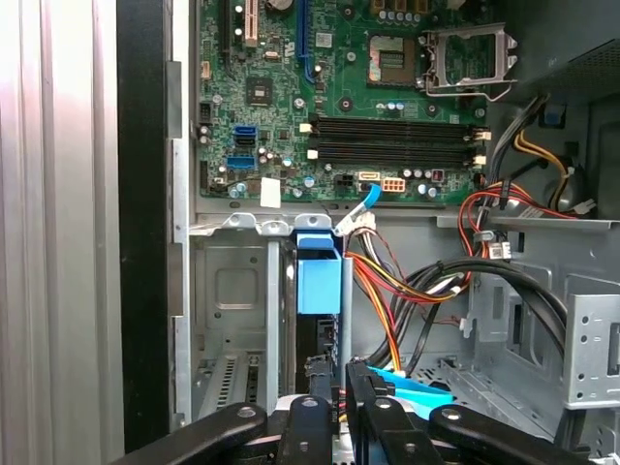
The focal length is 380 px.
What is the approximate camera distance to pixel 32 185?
31.3cm

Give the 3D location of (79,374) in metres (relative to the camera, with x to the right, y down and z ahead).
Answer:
(-0.198, 0.118, 0.327)

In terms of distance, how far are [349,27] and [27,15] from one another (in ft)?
0.853

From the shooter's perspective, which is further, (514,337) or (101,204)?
(514,337)

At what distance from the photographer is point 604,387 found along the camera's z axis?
0.201 meters

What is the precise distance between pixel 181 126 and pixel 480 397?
27.5 cm

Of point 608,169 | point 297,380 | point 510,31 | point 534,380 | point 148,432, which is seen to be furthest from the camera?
point 608,169

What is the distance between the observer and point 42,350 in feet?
1.057

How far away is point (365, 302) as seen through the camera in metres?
0.348

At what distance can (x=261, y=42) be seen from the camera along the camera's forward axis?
31.0 centimetres

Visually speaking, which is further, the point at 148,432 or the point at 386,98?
the point at 386,98

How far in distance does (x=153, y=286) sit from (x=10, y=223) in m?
0.240

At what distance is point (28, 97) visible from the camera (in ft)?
1.011

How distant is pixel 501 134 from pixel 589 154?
0.294ft

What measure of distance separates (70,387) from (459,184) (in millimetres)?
382

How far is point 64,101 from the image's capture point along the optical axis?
31.2 centimetres

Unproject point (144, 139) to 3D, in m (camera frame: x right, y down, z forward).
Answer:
(-0.067, -0.040, 0.155)

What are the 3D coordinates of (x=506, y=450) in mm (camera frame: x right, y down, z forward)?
(48, 52, 92)

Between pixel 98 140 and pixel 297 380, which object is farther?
pixel 98 140

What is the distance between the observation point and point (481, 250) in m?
0.321

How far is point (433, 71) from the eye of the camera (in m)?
0.320

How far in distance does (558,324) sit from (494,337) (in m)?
0.077

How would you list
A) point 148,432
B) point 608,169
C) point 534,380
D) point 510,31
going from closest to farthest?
1. point 148,432
2. point 534,380
3. point 510,31
4. point 608,169
